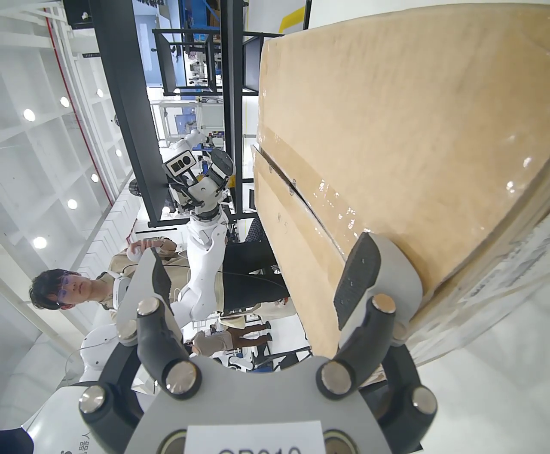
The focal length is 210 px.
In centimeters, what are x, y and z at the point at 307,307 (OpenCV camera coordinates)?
(3.5, 6.9, 19.1)

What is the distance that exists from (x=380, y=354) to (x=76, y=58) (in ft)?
21.759

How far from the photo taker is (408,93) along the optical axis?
0.230 ft

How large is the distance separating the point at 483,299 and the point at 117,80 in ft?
2.608

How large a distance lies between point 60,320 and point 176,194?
15.133ft

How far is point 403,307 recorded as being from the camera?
7.4 centimetres

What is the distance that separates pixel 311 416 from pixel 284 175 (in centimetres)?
18.5

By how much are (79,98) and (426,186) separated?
6.549 m

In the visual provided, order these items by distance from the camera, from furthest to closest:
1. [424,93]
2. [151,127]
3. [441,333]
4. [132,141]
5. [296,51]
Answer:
1. [151,127]
2. [132,141]
3. [296,51]
4. [441,333]
5. [424,93]

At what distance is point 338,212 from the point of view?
12.5 cm

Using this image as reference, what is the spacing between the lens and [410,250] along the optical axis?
3.18 inches

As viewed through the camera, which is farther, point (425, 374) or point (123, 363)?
point (425, 374)

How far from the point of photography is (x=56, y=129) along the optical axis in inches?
161.00

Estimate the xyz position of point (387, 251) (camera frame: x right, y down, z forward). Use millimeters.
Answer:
(47, 8, 81)

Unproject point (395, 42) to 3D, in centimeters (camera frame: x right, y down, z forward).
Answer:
(4.8, -7.3, 7.0)

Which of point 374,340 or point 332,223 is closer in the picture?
point 374,340

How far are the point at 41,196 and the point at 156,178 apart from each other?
5068mm

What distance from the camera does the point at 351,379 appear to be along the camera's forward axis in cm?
5.7

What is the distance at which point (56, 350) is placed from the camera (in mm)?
3325

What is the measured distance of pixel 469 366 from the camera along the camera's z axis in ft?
0.668

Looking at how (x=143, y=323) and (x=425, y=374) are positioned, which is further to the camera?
(x=425, y=374)

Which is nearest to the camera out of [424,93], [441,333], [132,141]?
[424,93]

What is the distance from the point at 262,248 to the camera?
104.1cm
